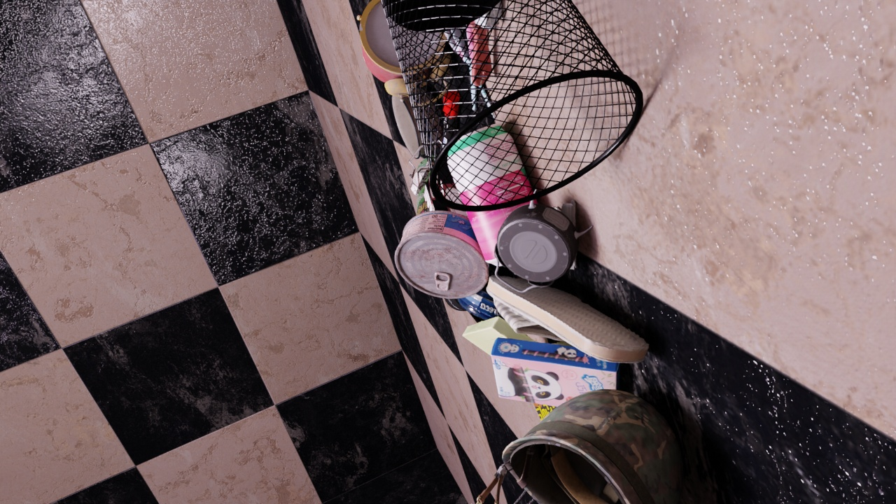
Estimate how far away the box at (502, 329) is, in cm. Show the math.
Edge pixels: (462, 333), (544, 340)
Physical size ~ 11.5 cm
Size in pixels = sqrt((544 - 462)**2 + (340 - 333)**2) = 82 px
Focal length ~ 640 px
Distance = focal length * physical size / size in pixels = 640 * 11.5 / 82 = 89.8 cm
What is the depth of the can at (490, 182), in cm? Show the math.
Edge pixels: (450, 148), (497, 264)
Physical size ~ 15.9 cm
Size in pixels = sqrt((497 - 450)**2 + (264 - 148)**2) = 125 px
Distance = focal length * physical size / size in pixels = 640 * 15.9 / 125 = 81.4 cm
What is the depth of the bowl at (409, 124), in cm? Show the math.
Edge pixels: (391, 80), (420, 157)
Physical size ~ 13.8 cm
Size in pixels = sqrt((420 - 391)**2 + (157 - 80)**2) = 82 px
Distance = focal length * physical size / size in pixels = 640 * 13.8 / 82 = 107.7 cm
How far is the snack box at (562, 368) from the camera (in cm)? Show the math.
Edge pixels: (492, 368), (616, 382)
Physical size ~ 15.5 cm
Size in pixels = sqrt((616 - 492)**2 + (382 - 368)**2) = 125 px
Distance = focal length * physical size / size in pixels = 640 * 15.5 / 125 = 79.4 cm
